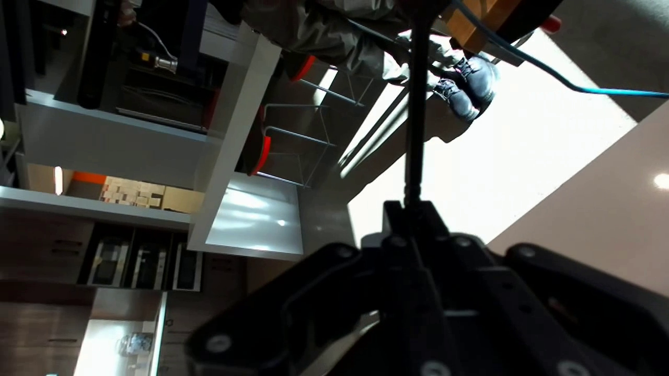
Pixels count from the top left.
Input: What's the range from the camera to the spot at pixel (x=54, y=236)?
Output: About 14.3 feet from the camera.
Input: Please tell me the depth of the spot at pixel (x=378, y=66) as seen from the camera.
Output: Somewhere near 5.6 feet.
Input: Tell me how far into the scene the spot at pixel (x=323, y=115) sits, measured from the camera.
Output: 11.5 feet from the camera.
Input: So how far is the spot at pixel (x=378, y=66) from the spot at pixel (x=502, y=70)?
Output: About 1.7 feet apart.
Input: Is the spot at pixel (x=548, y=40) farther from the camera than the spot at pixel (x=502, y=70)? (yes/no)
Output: no
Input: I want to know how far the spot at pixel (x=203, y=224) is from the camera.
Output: It's roughly 9.5 feet from the lens.
